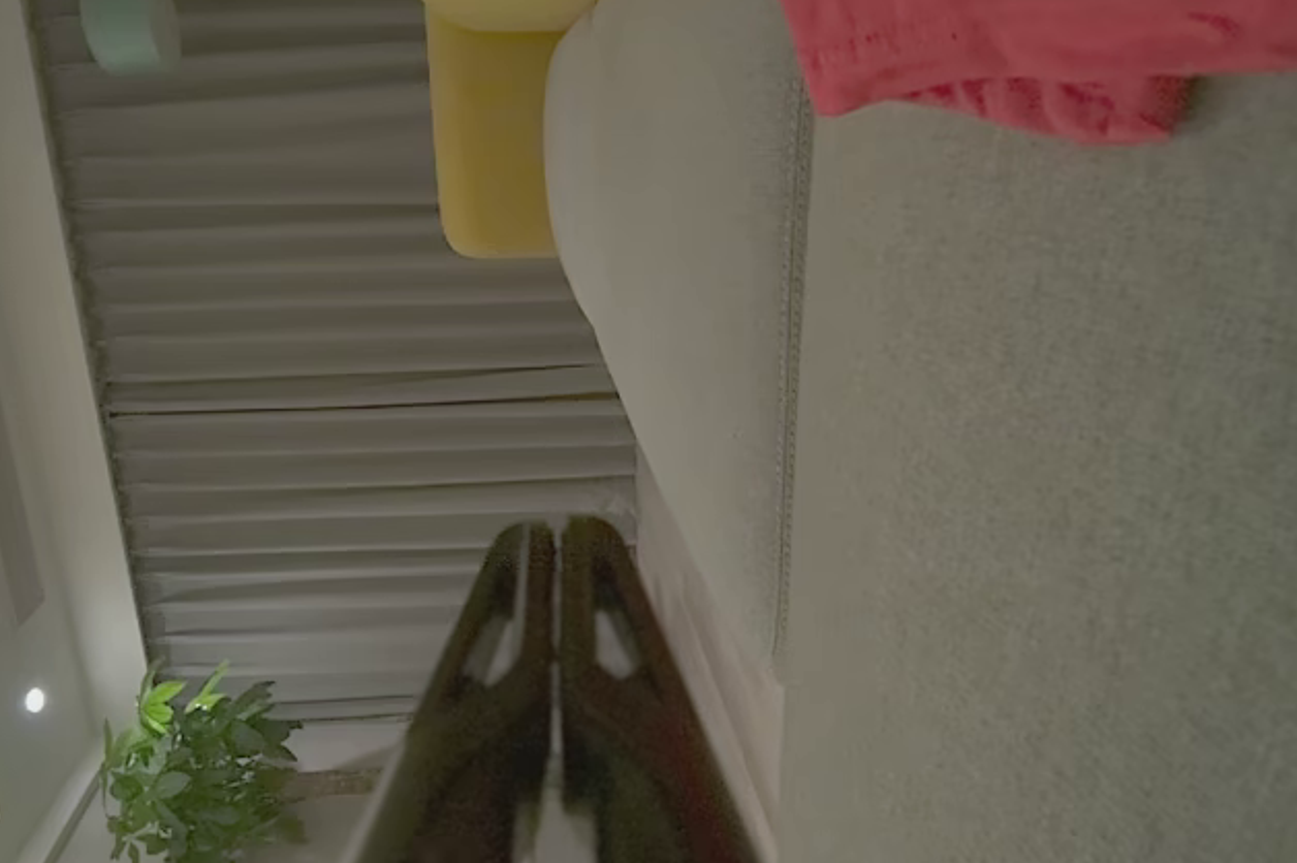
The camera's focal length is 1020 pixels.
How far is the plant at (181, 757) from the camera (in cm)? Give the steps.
Real size ≈ 64.7 cm
Edge pixels: (137, 704), (254, 843)
Size in pixels = √((254 − 137)² + (843 − 704)²) = 182 px
Distance = focal length × real size ÷ size in pixels = 1020 × 64.7 ÷ 182 = 362.6 cm
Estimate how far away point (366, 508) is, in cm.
402.3
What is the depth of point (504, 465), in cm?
398.6
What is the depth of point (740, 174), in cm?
59.4
